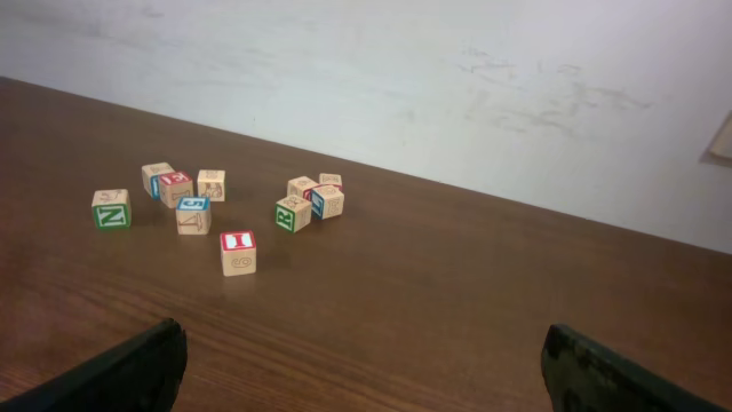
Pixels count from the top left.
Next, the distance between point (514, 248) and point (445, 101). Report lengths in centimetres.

24.1 centimetres

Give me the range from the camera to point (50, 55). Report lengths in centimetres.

68.8 centimetres

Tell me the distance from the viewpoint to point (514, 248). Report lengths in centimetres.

47.3 centimetres

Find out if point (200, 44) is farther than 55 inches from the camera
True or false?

False

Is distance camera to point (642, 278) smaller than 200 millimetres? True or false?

False

